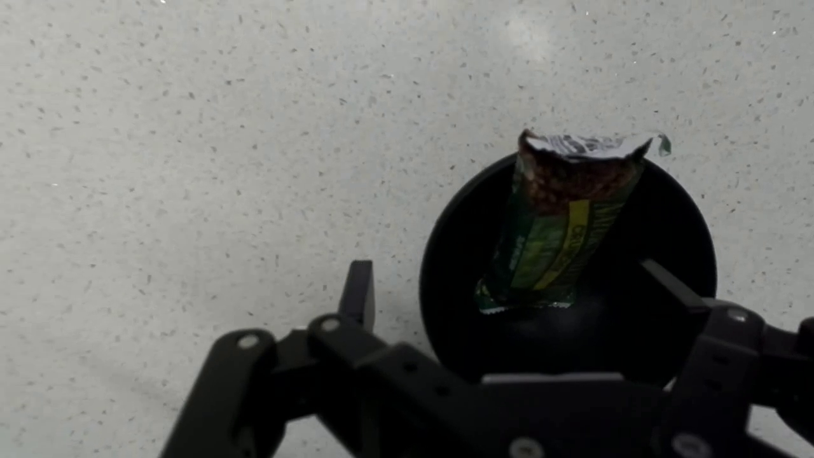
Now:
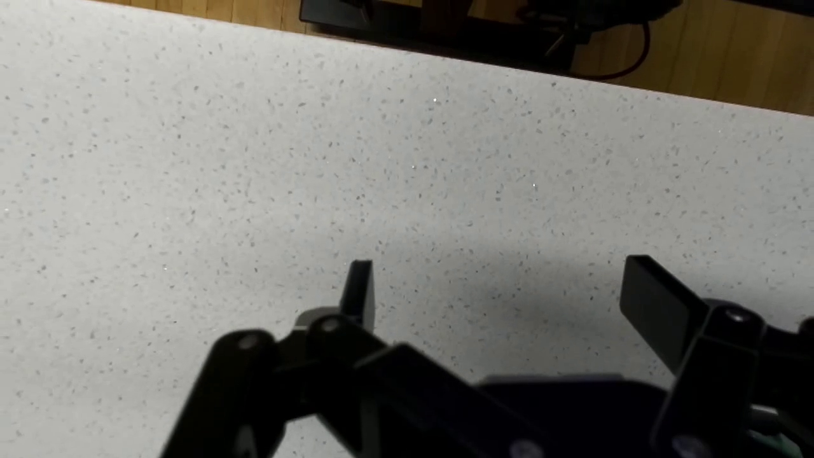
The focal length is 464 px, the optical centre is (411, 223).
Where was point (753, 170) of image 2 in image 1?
out of view
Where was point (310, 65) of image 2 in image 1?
out of view
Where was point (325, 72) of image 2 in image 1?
out of view
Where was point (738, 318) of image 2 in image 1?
on the gripper
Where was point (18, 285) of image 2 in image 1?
out of view
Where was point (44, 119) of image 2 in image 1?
out of view
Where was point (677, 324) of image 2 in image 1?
on the gripper
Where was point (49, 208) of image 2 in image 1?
out of view
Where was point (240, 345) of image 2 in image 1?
on the gripper
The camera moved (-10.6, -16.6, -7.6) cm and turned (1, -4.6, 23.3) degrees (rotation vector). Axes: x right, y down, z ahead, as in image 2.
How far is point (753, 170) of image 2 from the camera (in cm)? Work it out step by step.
In image 1: out of view, so can't triangulate
Depth by eye ≈ 28.8 cm
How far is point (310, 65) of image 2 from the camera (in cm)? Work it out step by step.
In image 1: out of view, so can't triangulate
Depth by eye ≈ 27.7 cm
